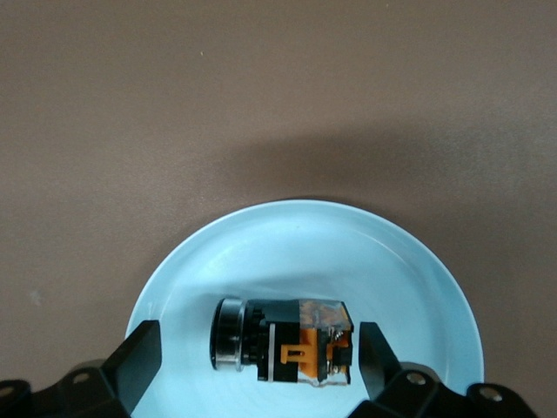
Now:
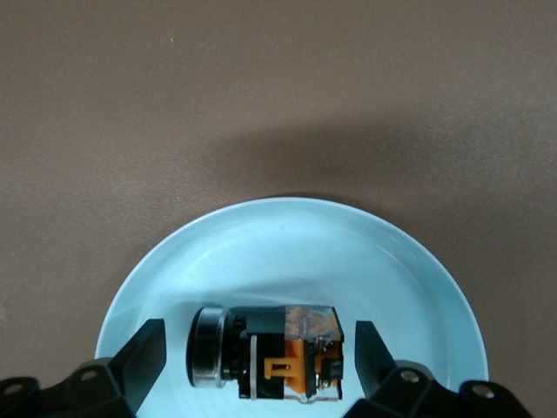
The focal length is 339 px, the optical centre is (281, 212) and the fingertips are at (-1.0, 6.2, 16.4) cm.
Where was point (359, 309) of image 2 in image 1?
[366, 304]
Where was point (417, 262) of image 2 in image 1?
[421, 262]
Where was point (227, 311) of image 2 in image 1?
[246, 302]
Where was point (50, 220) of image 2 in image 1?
[84, 215]
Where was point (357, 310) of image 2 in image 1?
[364, 305]
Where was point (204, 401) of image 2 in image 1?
[225, 384]
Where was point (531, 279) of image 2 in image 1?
[525, 281]
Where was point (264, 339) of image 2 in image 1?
[281, 328]
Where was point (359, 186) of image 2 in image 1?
[369, 191]
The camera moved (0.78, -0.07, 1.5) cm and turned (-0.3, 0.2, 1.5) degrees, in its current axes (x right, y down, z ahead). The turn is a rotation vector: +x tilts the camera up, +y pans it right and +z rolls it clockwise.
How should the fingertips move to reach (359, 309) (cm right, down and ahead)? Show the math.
Same point in image 1: (366, 304)
Lens distortion: small
Without the rotation = (366, 304) rotated by (0.3, -0.2, -1.5) degrees = (367, 300)
Parallax in y = 300 - 309 = -9 px, too small to triangulate
Depth ≈ 16.6 cm
Right of the camera = (x - centre x) × depth / focal length = (359 - 281) × 16.6 / 339 = 3.8 cm
Down from the camera = (y - centre y) × depth / focal length = (309 - 212) × 16.6 / 339 = 4.7 cm
Offset = (right, down, depth) - fingertips = (3.8, 4.7, 16.6) - (-1.0, 6.2, 16.4) = (4.8, -1.5, 0.2) cm
Between the fingers? maybe
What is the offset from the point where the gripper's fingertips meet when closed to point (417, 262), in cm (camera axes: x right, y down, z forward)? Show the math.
Same point in image 1: (421, 262)
Lens distortion: small
Without the rotation = (421, 262) rotated by (0.3, -0.2, -1.5) degrees = (421, 256)
Parallax in y = 256 - 262 = -6 px, too small to triangulate
Depth ≈ 15.7 cm
Right of the camera = (x - centre x) × depth / focal length = (417 - 281) × 15.7 / 339 = 6.3 cm
Down from the camera = (y - centre y) × depth / focal length = (262 - 212) × 15.7 / 339 = 2.3 cm
Offset = (right, down, depth) - fingertips = (6.3, 2.3, 15.7) - (-1.0, 6.2, 16.4) = (7.3, -3.9, -0.7) cm
Between the fingers? no
